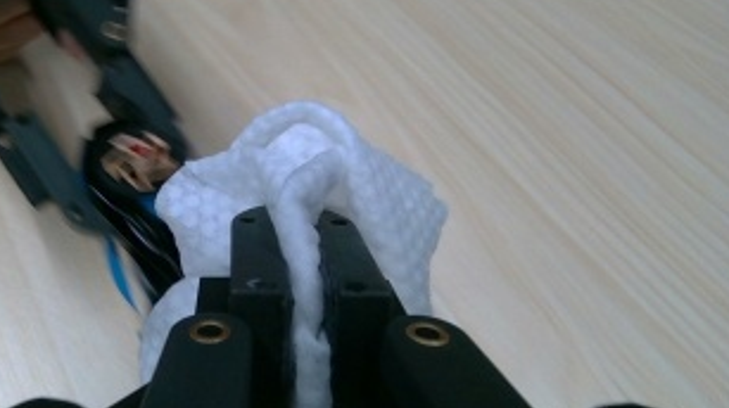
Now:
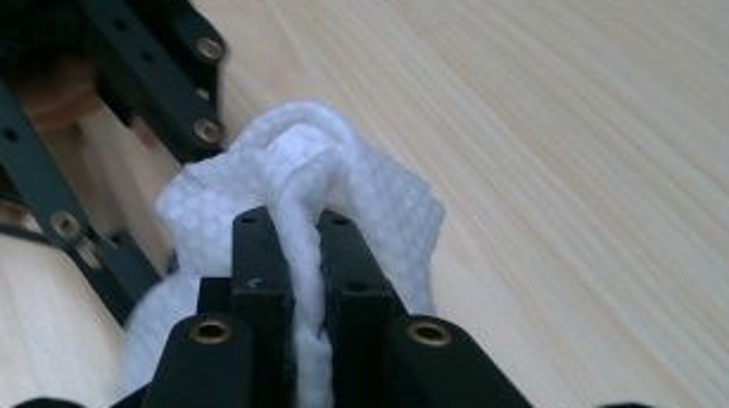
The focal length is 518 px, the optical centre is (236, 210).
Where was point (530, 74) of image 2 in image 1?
[468, 9]
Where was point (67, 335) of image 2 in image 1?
[48, 232]
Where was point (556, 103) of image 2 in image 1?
[491, 33]
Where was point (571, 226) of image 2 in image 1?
[500, 133]
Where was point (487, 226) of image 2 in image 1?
[427, 134]
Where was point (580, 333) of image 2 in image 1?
[506, 218]
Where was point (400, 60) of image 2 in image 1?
out of view
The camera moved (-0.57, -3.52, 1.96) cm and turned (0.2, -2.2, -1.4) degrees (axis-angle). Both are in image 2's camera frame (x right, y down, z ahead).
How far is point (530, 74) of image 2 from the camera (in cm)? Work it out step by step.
Match in image 1: (468, 9)
Lens distortion: small
Corrected for the turn = (468, 9) rotated by (-0.2, 2.2, 1.4) degrees = (497, 13)
Disparity in y = 13 - 74 = -61 px
Pixels from centre = 13 - 210 = -197 px
Depth = (focal length × move down - pixels from centre × move ahead) / disparity = (518 × (-3.52) - (-197) × 1.96) / (-61) = (-1823.36 - (-386.12)) / (-61) = -1437.24 / (-61) = 23.6 cm
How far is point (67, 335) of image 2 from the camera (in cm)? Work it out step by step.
Match in image 1: (48, 232)
Lens distortion: small
Corrected for the turn = (48, 232) rotated by (-0.2, 2.2, 1.4) degrees = (70, 229)
Disparity in y = 229 - 335 = -106 px
Pixels from centre = 229 - 210 = 19 px
Depth = (focal length × move down - pixels from centre × move ahead) / disparity = (518 × (-3.52) - 19 × 1.96) / (-106) = (-1823.36 - 37.24) / (-106) = -1860.6 / (-106) = 17.6 cm
